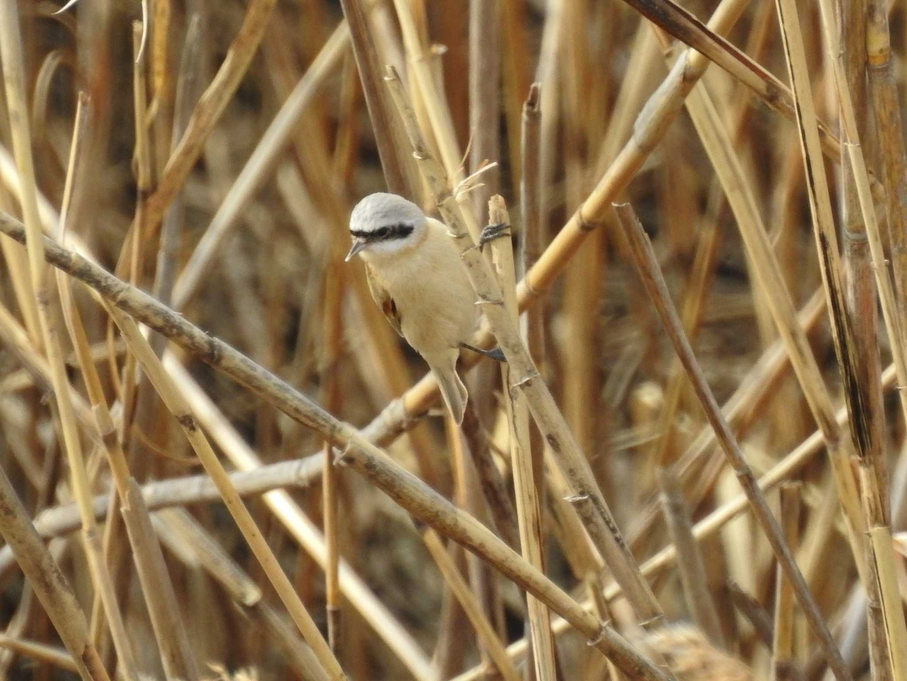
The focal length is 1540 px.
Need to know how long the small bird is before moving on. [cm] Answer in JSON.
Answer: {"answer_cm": 10.5}
